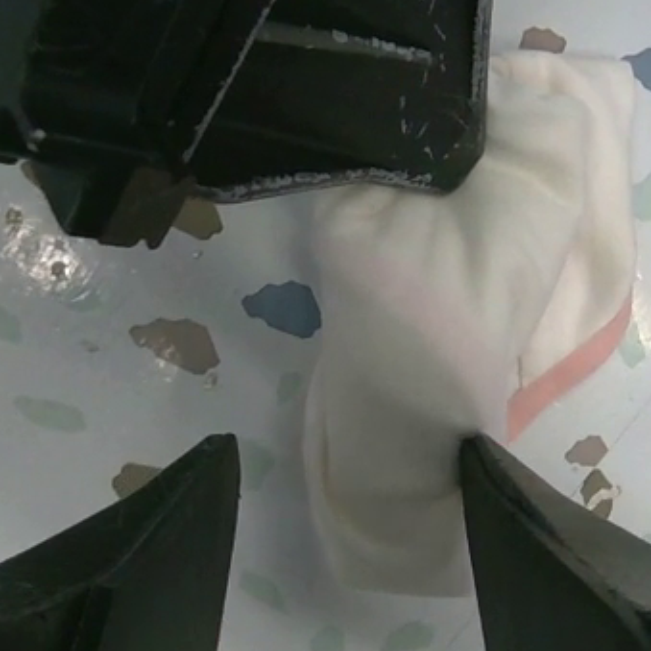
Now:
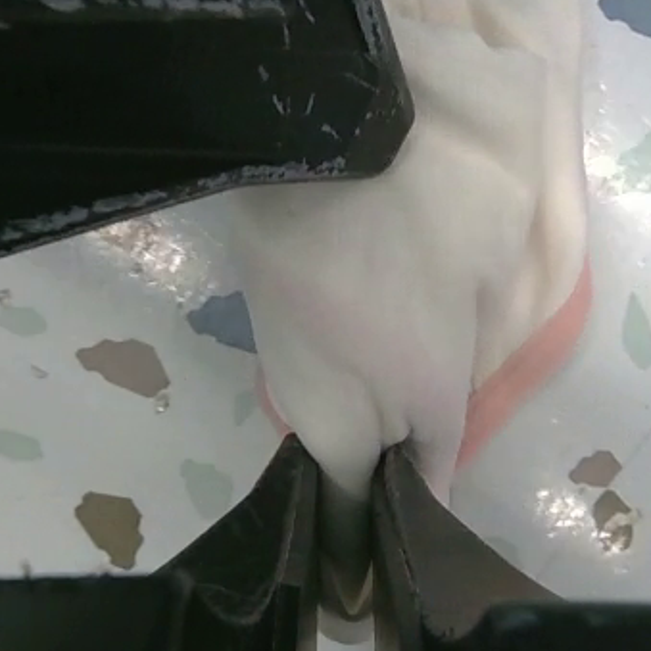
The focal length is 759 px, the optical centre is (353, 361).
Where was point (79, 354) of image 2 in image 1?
[133, 330]
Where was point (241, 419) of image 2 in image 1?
[283, 398]
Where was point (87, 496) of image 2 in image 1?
[126, 467]
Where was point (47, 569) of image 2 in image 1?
hidden
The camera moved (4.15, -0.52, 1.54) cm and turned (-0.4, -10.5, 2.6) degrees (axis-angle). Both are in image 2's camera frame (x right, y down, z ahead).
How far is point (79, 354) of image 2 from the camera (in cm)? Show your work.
Match in image 1: (133, 330)
Lens distortion: small
Corrected for the turn = (133, 330) rotated by (0.4, 10.5, -2.6) degrees = (276, 332)
Shift in x = 276 - 79 = 197 px
Pixels from centre = 276 - 353 = -77 px
Depth = (focal length * move right - pixels from centre * move ahead) / shift = (759 * 4.15 - (-77) * 1.54) / 197 = (3149.85 - (-118.58)) / 197 = 3268.43 / 197 = 16.6 cm
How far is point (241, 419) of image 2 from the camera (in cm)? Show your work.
Match in image 1: (283, 398)
Lens distortion: small
Corrected for the turn = (283, 398) rotated by (0.4, 10.5, -2.6) degrees = (424, 393)
Shift in x = 424 - 241 = 183 px
Pixels from centre = 424 - 353 = 71 px
Depth = (focal length * move right - pixels from centre * move ahead) / shift = (759 * 4.15 - 71 * 1.54) / 183 = (3149.85 - 109.34) / 183 = 3040.51 / 183 = 16.6 cm
